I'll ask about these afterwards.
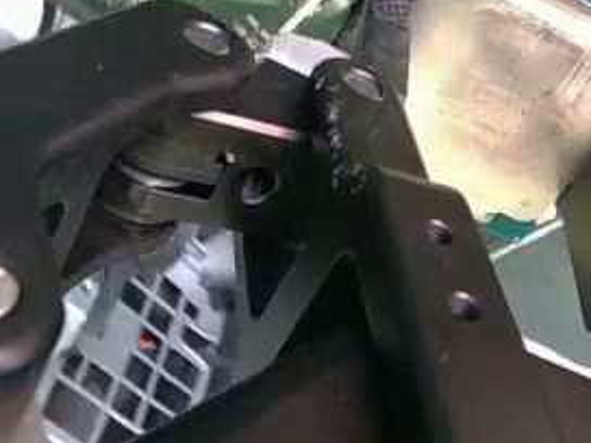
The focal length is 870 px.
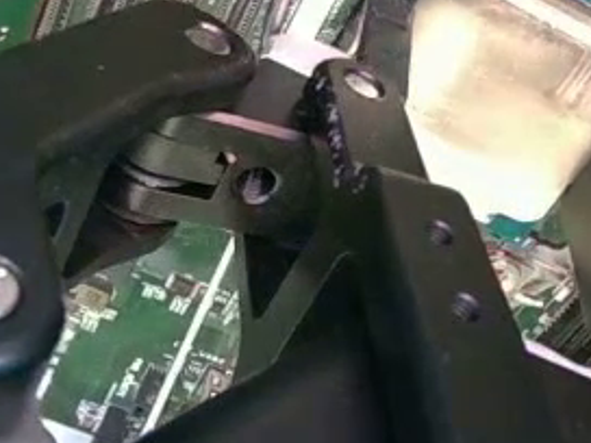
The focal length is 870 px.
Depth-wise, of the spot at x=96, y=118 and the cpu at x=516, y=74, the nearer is the spot at x=96, y=118.
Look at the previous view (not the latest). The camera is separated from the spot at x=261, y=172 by 4.4 inches.
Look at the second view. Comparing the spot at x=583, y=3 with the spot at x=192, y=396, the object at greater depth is the spot at x=192, y=396.
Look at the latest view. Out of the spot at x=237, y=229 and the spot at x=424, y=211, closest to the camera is the spot at x=424, y=211.
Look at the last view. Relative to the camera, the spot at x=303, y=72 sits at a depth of 4.7 inches.
